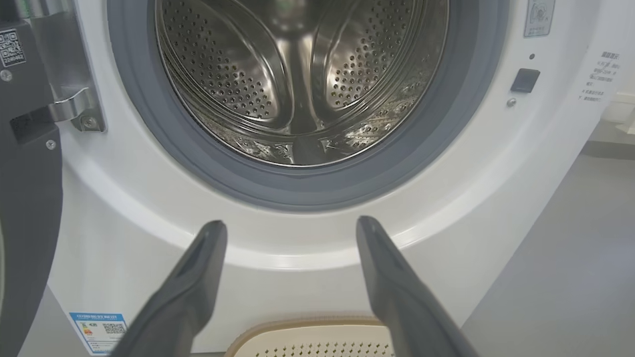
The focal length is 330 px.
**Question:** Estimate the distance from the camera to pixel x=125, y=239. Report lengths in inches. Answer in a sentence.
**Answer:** As far as I can tell, pixel x=125, y=239 is 12.7 inches from the camera.

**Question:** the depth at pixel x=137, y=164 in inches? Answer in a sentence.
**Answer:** The camera depth at pixel x=137, y=164 is 11.5 inches.

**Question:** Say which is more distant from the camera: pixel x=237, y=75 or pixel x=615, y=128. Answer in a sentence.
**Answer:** Of the pair pixel x=237, y=75 and pixel x=615, y=128, the one farther out is pixel x=615, y=128.

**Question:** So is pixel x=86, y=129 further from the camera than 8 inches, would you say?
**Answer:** yes

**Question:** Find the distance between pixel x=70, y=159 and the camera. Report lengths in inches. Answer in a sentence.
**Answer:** Relative to the camera, pixel x=70, y=159 sits at a depth of 10.6 inches.

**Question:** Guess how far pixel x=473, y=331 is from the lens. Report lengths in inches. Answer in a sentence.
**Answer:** The distance from the camera to pixel x=473, y=331 is 23.5 inches.

